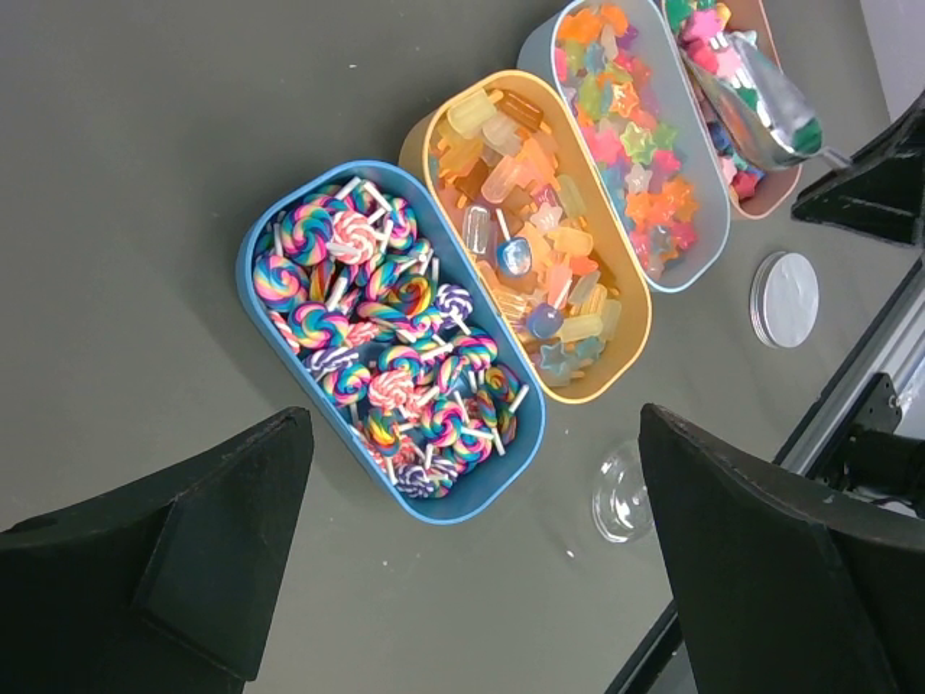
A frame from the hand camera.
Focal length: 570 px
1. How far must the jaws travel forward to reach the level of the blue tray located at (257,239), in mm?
About 128 mm
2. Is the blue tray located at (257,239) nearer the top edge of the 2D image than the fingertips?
Yes
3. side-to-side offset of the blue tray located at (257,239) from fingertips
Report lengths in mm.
Left by 103 mm
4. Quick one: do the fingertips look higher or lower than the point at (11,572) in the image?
Higher
